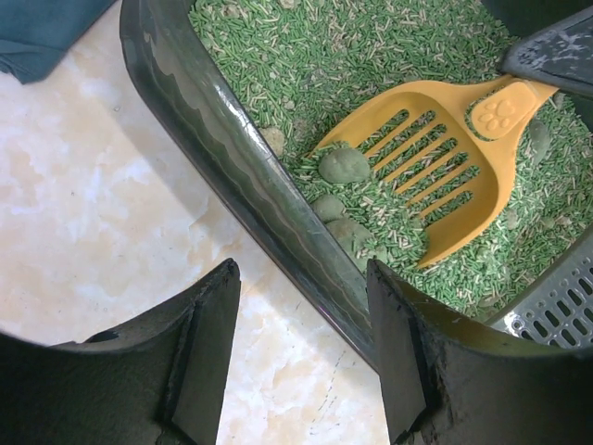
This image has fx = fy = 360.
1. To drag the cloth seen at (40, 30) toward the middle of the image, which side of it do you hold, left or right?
Right
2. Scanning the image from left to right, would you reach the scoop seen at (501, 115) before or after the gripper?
After
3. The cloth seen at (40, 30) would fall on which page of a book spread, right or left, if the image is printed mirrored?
Right
